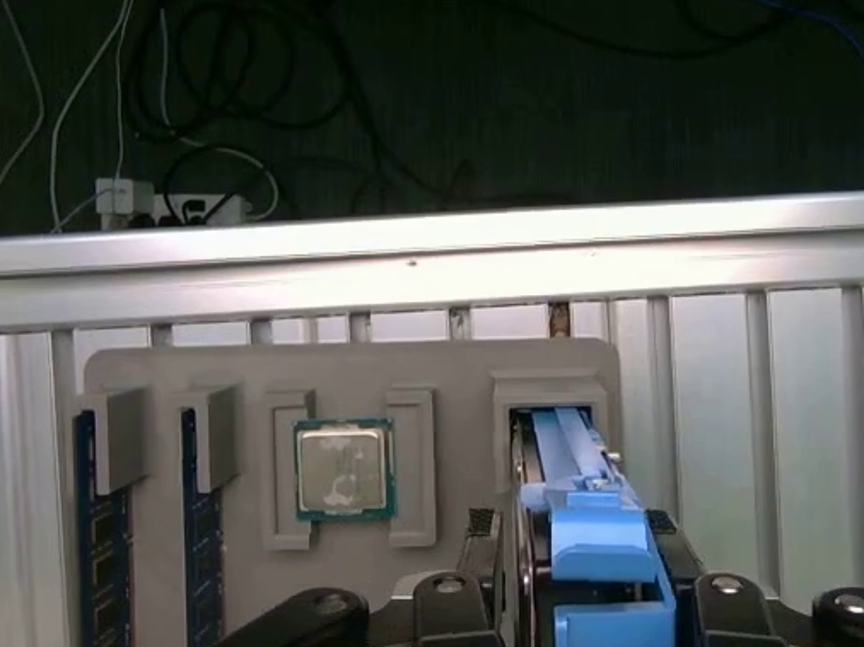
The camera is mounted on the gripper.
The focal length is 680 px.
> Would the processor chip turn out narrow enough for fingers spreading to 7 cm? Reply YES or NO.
YES.
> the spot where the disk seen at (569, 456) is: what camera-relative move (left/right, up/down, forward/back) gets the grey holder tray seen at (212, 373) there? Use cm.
13.4 cm to the right, then 0.9 cm down, then 8.9 cm back.
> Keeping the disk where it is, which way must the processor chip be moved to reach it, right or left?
Right.
